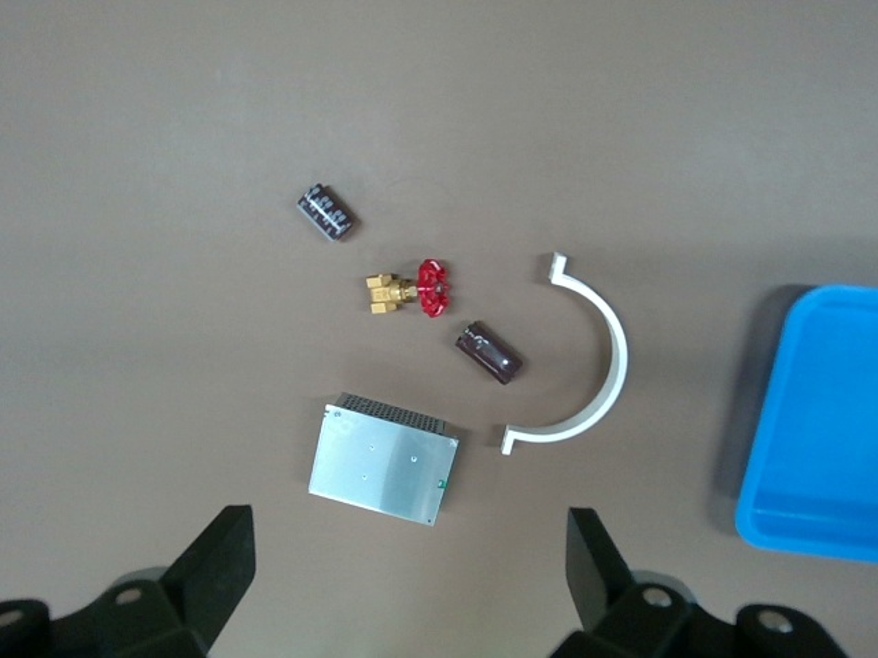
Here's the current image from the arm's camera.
**Question:** Based on the image, should the gripper go right or left to line up with the dark electrolytic capacitor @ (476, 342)?
**Answer:** right

**Question:** Is the small grey metal box @ (382, 459) to the right of the robot's fingers? Reply YES or NO.
**Answer:** NO

**Question:** If the gripper travels 30 inches the way it's pointing, do its fingertips pass the point level with the small grey metal box @ (382, 459)? Reply YES or NO.
**Answer:** YES

**Question:** To get to the small grey metal box @ (382, 459), does the dark electrolytic capacitor need to travel up or down in the frame?
**Answer:** down

